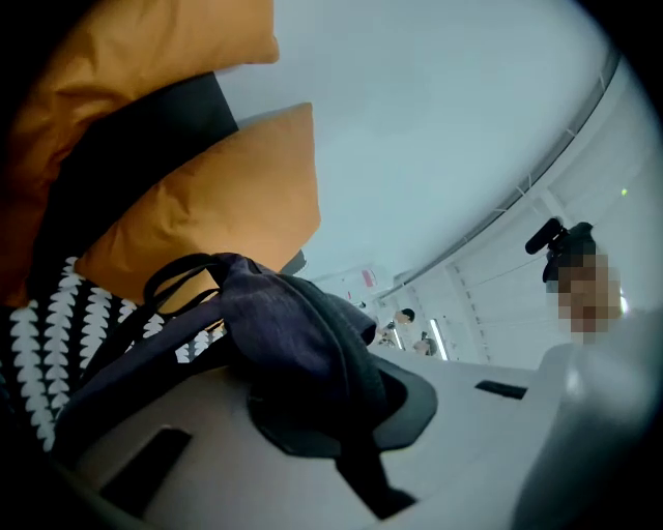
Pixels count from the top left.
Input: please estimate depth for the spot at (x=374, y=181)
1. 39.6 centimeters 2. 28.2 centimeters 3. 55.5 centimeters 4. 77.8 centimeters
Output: 3. 55.5 centimeters
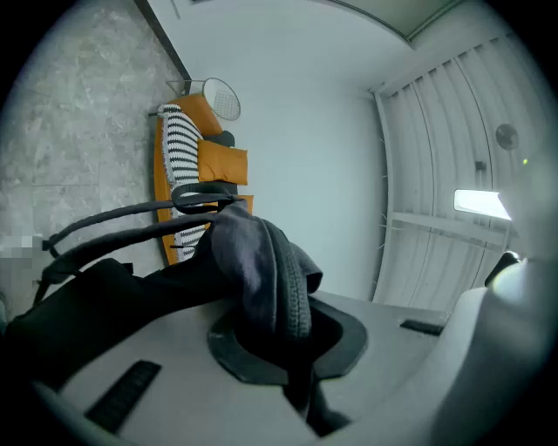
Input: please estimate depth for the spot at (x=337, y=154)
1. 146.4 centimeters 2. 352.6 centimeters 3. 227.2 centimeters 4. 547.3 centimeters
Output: 1. 146.4 centimeters
